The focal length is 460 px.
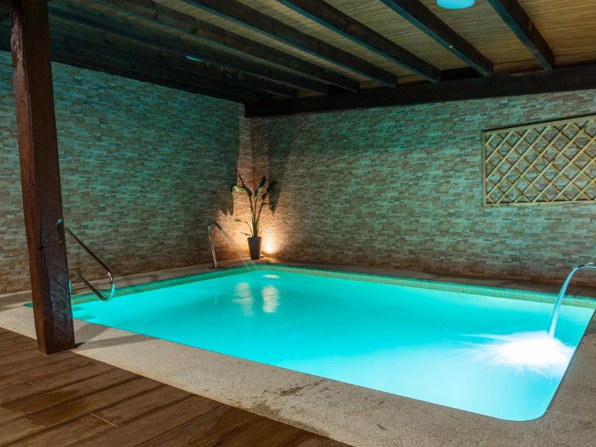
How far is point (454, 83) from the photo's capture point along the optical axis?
18.6ft

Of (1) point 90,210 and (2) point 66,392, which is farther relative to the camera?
(1) point 90,210

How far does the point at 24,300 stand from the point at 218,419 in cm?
378

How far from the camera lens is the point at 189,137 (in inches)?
283

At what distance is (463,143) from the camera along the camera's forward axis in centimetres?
571

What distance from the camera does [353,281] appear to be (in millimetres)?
6059

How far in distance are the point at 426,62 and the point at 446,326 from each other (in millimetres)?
3135

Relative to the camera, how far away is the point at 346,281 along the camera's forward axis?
240 inches

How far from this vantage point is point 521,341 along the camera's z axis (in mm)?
3778

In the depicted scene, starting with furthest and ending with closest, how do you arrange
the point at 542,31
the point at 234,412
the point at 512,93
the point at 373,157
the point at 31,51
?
the point at 373,157
the point at 512,93
the point at 542,31
the point at 31,51
the point at 234,412

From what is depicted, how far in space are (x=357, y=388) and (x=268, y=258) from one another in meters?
5.63

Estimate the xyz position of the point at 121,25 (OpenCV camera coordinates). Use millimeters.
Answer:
(-1669, -1883, 4607)

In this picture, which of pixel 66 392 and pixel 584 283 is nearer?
pixel 66 392

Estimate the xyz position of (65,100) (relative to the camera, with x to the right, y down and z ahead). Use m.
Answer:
(-2.80, -1.48, 5.90)

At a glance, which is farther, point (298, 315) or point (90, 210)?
point (90, 210)

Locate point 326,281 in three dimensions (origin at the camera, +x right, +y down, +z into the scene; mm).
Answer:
(392, 782, 6237)

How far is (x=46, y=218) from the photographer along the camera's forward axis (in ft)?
9.79

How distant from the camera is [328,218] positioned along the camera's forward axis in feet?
23.4

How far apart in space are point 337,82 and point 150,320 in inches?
148

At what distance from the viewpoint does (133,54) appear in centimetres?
550

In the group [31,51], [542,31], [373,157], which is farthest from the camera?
[373,157]

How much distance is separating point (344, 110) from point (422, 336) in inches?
154

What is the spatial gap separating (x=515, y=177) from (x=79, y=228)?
538cm
